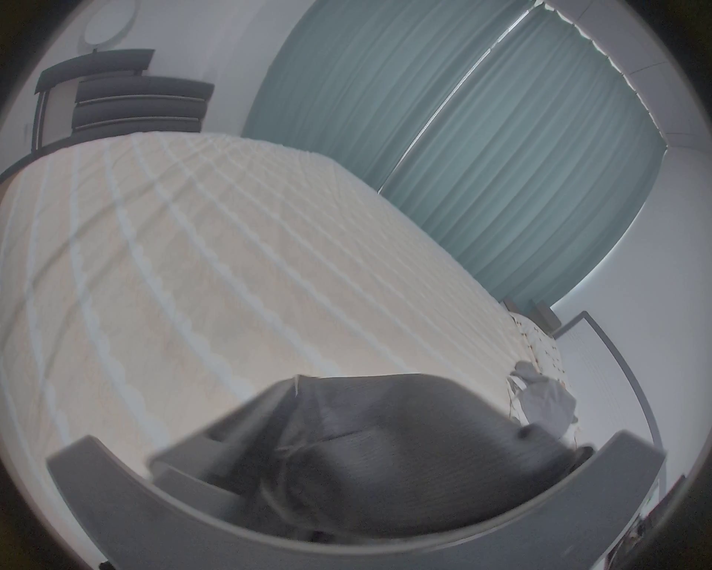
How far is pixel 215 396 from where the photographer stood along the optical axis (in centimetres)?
12.3

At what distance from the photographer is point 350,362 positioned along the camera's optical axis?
0.22m

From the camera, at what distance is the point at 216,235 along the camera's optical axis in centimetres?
22.8

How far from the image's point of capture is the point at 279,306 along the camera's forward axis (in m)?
0.22

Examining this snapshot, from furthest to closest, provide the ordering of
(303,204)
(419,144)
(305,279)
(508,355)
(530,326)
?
(419,144)
(530,326)
(508,355)
(303,204)
(305,279)

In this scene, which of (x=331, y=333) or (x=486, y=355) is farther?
(x=486, y=355)

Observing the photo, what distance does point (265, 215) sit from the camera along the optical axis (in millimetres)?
321

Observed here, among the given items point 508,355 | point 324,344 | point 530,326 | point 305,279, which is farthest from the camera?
point 530,326

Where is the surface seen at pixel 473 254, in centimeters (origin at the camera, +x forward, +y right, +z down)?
(131.4, 89.6, -23.5)

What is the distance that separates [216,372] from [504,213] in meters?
1.64

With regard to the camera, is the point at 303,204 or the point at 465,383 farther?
the point at 303,204

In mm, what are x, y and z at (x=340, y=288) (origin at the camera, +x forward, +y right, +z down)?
(306, -24, 5)

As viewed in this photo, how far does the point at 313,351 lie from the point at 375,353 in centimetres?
8.9

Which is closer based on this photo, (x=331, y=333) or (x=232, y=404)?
(x=232, y=404)

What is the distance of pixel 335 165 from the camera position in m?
1.02

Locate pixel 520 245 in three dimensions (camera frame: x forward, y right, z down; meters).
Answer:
(1.142, 1.227, -0.293)

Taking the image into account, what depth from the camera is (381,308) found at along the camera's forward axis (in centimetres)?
32.9

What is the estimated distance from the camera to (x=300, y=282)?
0.27 metres

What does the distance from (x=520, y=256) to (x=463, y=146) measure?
90.5 centimetres

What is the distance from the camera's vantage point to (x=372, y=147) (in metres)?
1.25

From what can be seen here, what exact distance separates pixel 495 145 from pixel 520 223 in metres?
0.57

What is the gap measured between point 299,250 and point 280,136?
184.8cm

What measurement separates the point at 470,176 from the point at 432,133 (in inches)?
15.70
